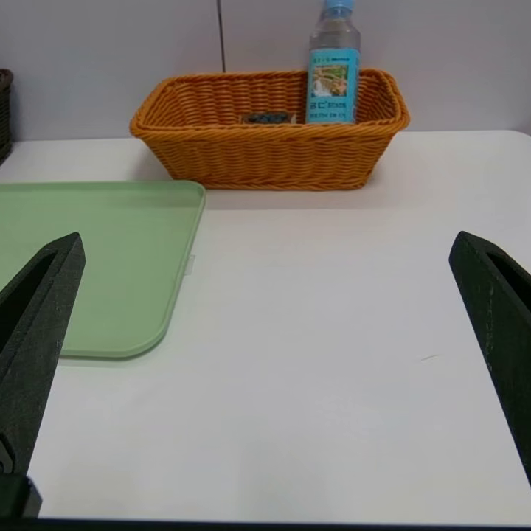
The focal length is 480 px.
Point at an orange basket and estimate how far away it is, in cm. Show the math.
Location: (218, 152)
Edge pixels: (133, 134), (403, 128)
Apparent span = sqrt((403 - 133)^2 + (134 - 128)^2) = 270 px
True span ≈ 26.7 cm
Depth = focal length * true span / apparent span = 480 * 26.7 / 270 = 47.5 cm
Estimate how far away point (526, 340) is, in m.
0.094
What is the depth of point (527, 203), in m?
0.491
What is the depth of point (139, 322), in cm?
39.0
